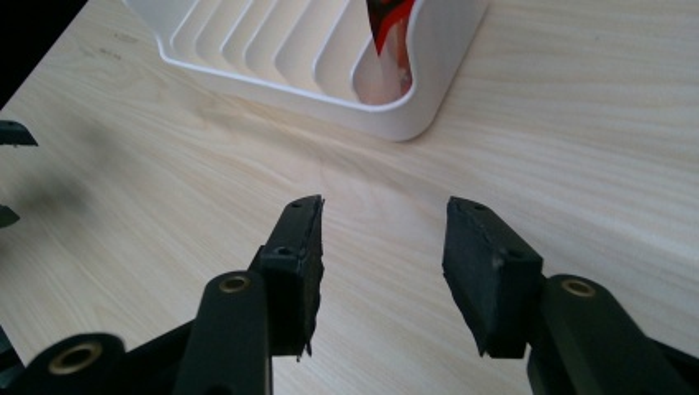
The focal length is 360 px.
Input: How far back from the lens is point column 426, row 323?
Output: I'd estimate 7.4 inches.
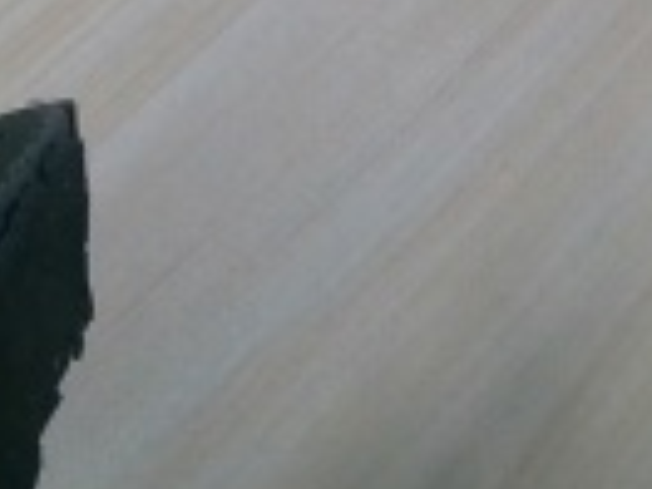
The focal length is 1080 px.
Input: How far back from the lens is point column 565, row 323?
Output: I'd estimate 6.4 inches.
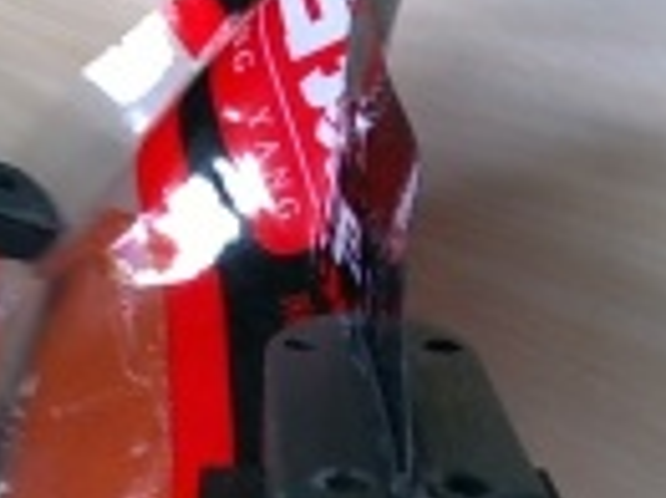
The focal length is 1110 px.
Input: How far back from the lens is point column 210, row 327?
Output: I'd estimate 4.8 inches.
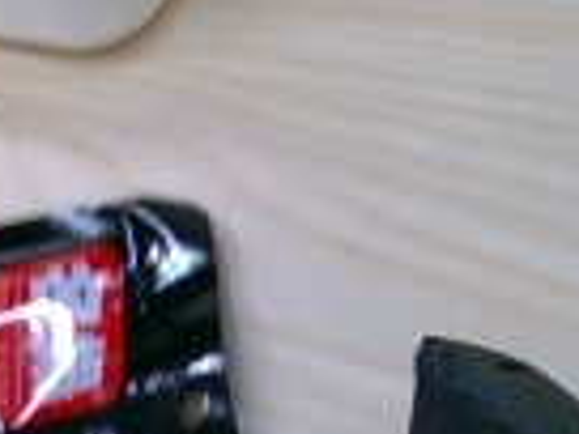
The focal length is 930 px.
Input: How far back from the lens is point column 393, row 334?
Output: I'd estimate 7.7 inches.
